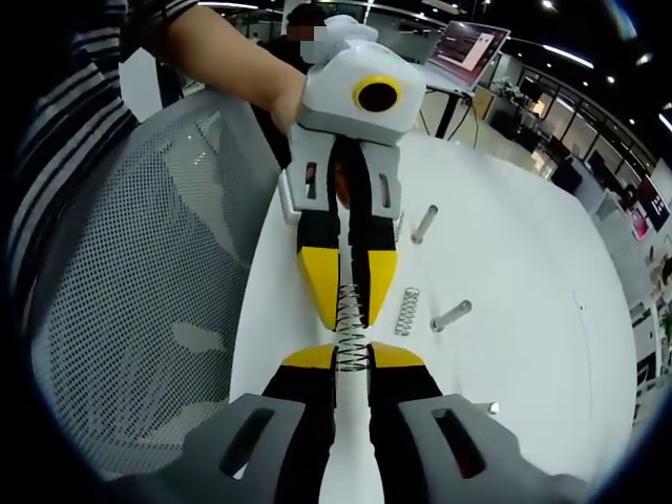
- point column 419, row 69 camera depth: 50.0 cm
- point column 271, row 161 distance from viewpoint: 31.4 cm
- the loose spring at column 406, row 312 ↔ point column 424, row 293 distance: 3.4 cm
